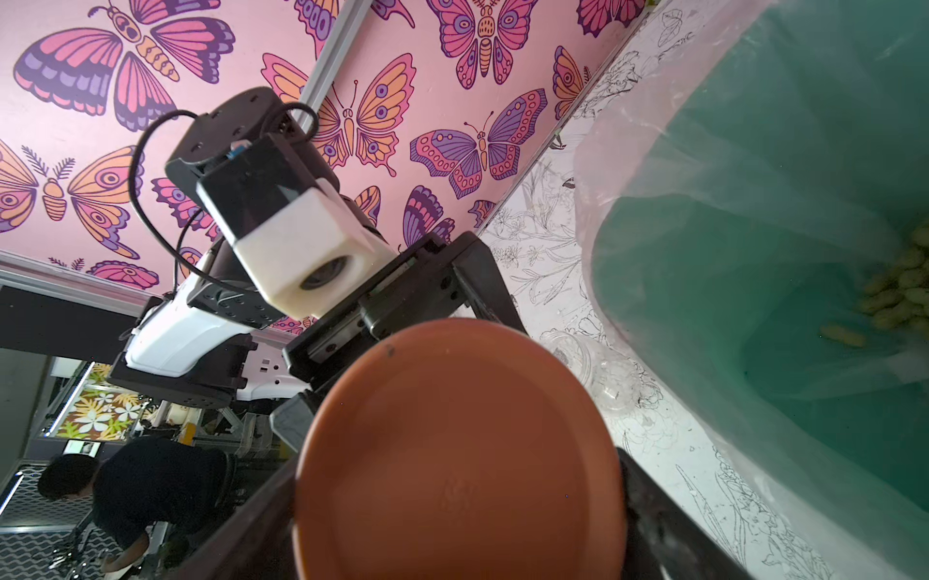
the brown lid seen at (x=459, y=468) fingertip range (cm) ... 2.3
